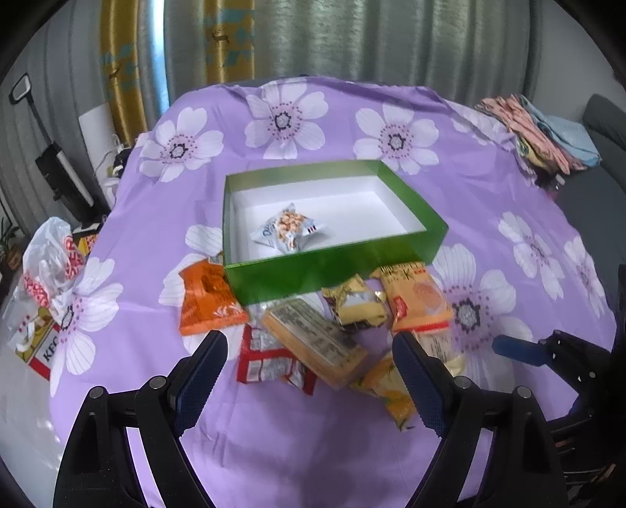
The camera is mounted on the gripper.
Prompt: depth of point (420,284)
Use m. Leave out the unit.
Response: 0.262

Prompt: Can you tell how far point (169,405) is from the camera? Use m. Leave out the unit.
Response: 0.060

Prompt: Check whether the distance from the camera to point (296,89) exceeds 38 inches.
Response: Nope.

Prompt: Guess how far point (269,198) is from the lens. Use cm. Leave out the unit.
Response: 40.0

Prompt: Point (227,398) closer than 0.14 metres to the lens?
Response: Nope.

